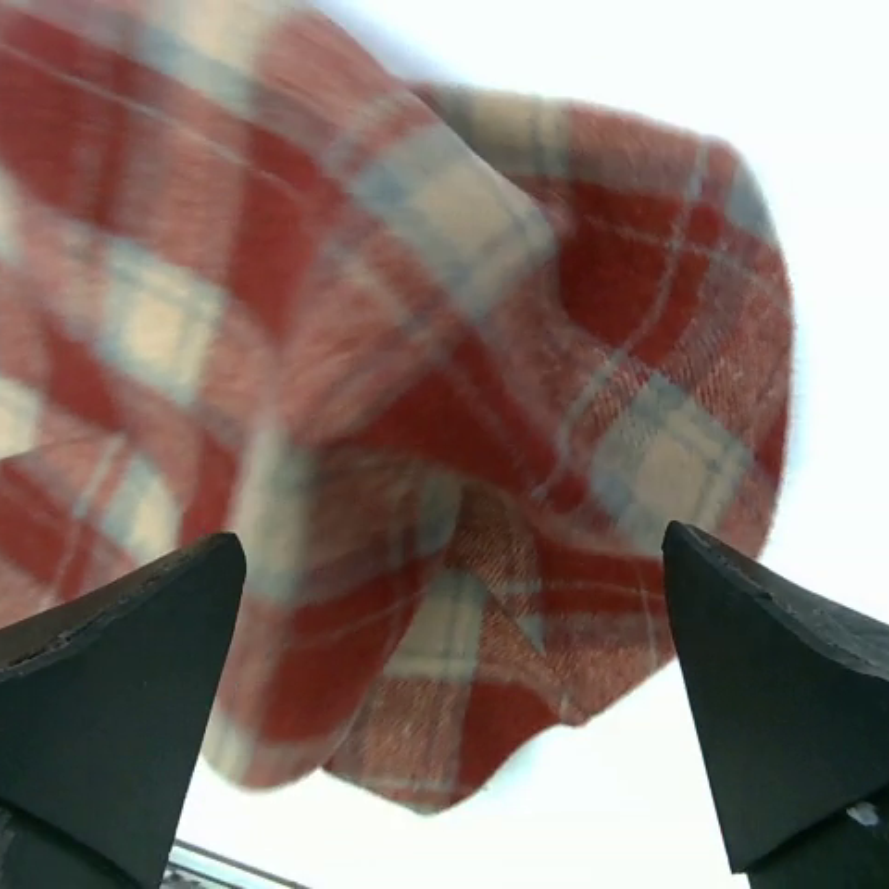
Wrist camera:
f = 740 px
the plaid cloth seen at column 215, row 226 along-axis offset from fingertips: 0.103 m
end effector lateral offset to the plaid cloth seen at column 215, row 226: 0.069 m to the left
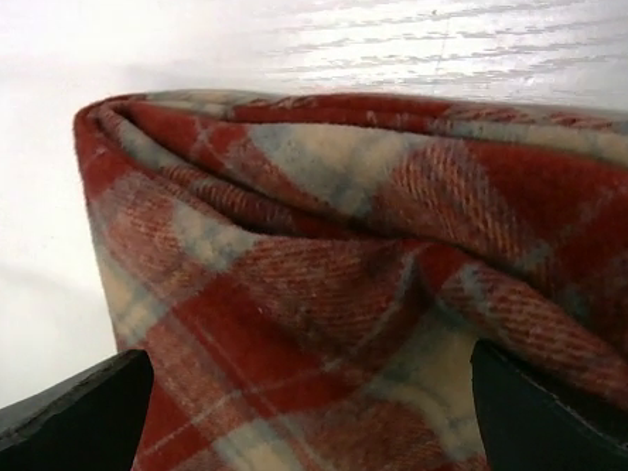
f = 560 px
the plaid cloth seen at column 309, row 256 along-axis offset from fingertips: 0.024 m
